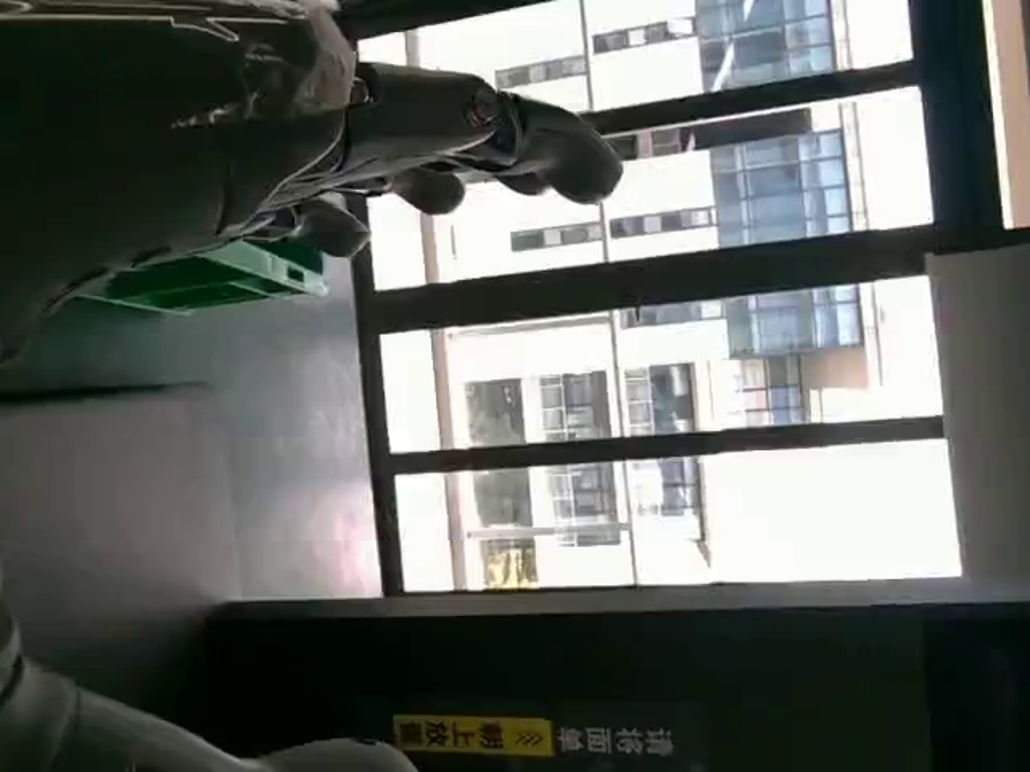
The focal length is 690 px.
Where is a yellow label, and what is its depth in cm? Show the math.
Position in the image: (472, 737)
Endpoints: (394, 731), (552, 738)
Size in pixels = √((552 − 394)² + (738 − 731)²) = 158 px
True size ≈ 9.2 cm
Distance from the camera = focal length × true size / size in pixels = 690 × 9.2 / 158 = 40.2 cm
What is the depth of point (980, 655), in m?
0.33
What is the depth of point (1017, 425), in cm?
176.3
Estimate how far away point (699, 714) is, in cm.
36.6
